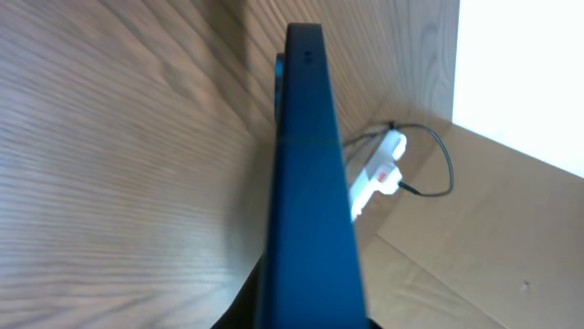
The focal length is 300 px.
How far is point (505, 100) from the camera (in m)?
0.65
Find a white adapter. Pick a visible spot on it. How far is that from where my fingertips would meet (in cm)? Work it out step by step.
Where the fingertips would meet: pixel (291, 269), depth ≈ 9.5 cm
White adapter: pixel (380, 176), depth ≈ 49.5 cm
Forward = object depth - fingertip depth = 49.5 - 9.5 = 40.0 cm
Right of the fingertips ≈ 14.4 cm
Down from the fingertips ≈ -1.3 cm
Distance = √(forward² + right² + down²) = √(40.0² + 14.4² + (-1.3)²) = 42.5 cm
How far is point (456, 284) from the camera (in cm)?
76.2
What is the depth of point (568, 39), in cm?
42.8
